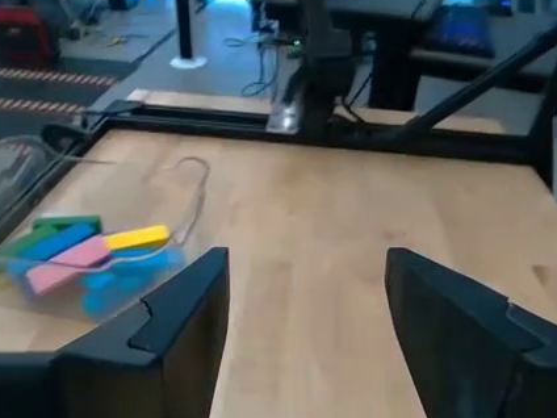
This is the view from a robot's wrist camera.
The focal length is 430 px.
To bring the green block near (8, 250) to the horizontal middle of the image, push it to the right.
Relative to the gripper, the blue block near (55, 243) is on the left.
